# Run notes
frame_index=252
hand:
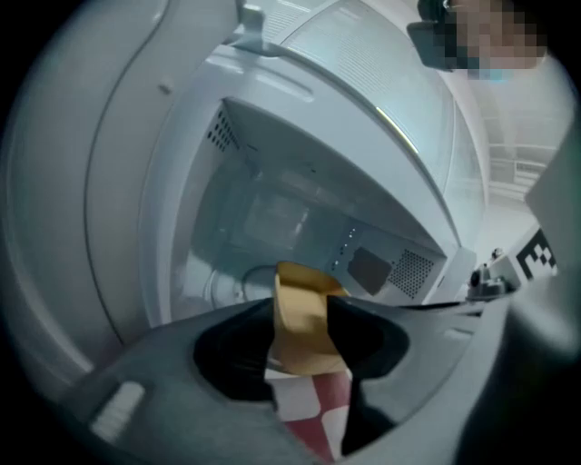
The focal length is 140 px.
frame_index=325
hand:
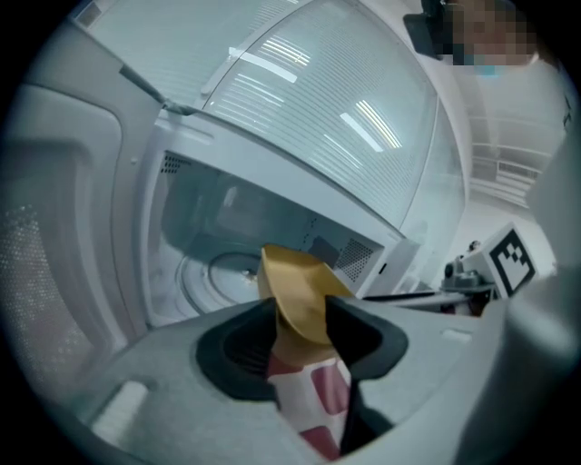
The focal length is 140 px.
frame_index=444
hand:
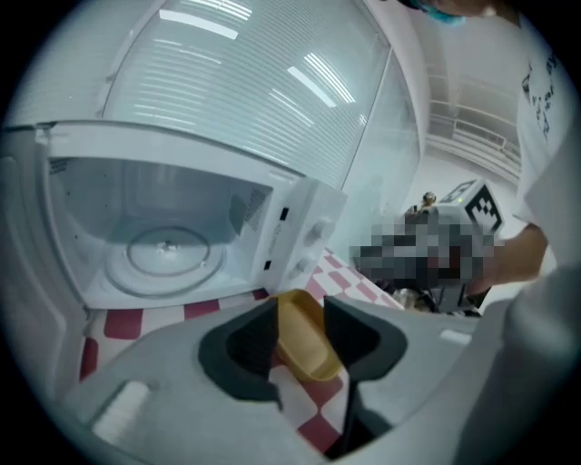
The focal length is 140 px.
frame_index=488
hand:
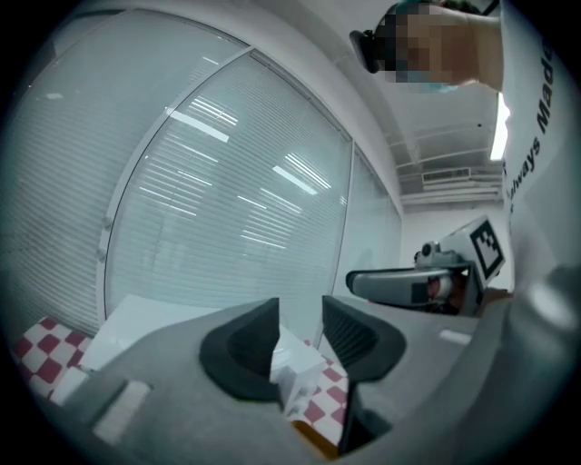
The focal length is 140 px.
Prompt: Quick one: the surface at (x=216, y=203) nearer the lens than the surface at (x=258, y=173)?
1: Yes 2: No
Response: 1

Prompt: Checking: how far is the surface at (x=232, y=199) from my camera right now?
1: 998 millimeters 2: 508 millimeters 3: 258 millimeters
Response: 2

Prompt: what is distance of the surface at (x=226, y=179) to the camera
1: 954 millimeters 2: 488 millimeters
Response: 2

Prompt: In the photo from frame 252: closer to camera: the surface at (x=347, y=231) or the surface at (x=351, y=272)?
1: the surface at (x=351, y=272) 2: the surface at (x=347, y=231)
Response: 1

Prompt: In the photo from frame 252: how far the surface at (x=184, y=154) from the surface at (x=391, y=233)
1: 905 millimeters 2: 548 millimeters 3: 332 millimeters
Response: 3

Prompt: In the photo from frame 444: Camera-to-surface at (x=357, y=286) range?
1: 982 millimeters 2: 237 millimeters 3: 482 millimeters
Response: 3

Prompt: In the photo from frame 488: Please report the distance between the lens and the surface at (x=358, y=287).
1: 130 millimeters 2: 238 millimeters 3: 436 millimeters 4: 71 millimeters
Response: 1

